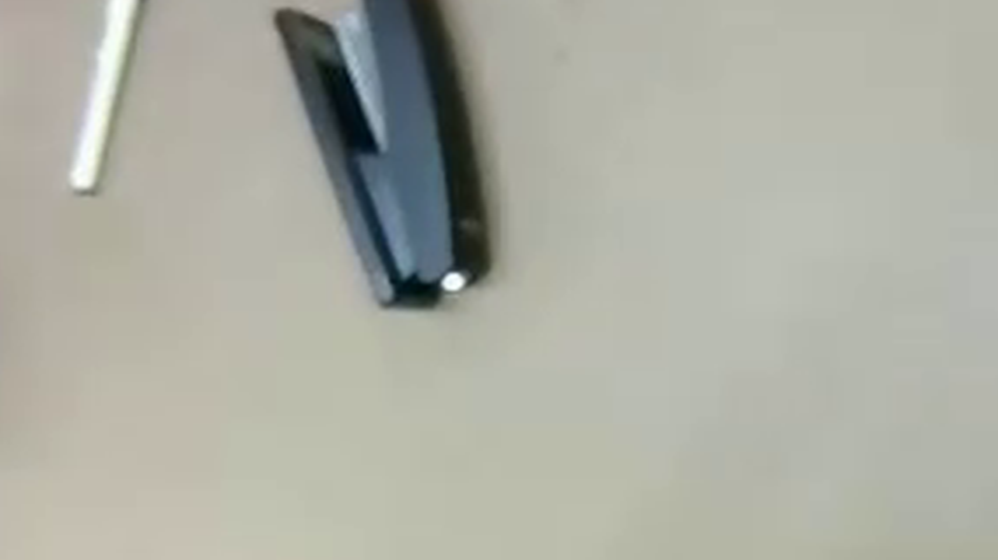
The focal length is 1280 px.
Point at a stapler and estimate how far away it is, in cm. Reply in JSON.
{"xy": [386, 131], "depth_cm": 43.3}
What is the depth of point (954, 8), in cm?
38.4
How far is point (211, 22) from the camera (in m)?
0.498
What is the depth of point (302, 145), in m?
0.479
